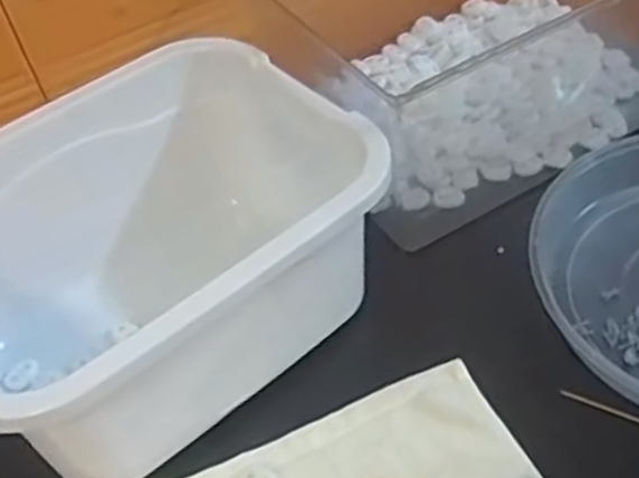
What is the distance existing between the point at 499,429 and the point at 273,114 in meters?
0.236

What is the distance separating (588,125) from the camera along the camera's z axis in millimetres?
614

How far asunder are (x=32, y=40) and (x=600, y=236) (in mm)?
390

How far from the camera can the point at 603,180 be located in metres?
0.548

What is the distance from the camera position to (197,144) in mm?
573

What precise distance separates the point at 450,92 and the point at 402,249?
14.9 centimetres

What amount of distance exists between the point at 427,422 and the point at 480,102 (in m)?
0.279

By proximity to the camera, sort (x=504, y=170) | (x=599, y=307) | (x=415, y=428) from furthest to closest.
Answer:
(x=504, y=170) > (x=599, y=307) > (x=415, y=428)

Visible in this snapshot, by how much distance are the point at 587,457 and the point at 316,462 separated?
512 millimetres

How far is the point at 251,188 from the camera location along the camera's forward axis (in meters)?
0.575

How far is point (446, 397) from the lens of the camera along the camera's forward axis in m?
0.465

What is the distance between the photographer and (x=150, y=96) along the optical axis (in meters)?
0.531

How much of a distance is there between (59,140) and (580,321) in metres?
0.334

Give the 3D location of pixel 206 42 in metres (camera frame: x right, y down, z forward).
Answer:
(-0.068, -0.120, 0.523)

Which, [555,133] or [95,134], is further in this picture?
[555,133]

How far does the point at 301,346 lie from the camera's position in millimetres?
511

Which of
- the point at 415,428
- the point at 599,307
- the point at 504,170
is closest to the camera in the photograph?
the point at 415,428

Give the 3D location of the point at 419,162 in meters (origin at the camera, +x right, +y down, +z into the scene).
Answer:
(0.074, -0.055, 0.595)

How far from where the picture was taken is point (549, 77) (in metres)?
0.634

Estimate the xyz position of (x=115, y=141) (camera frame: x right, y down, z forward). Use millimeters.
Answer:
(-124, -59, 530)

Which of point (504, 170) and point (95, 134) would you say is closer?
point (95, 134)

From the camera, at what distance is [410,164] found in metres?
0.594
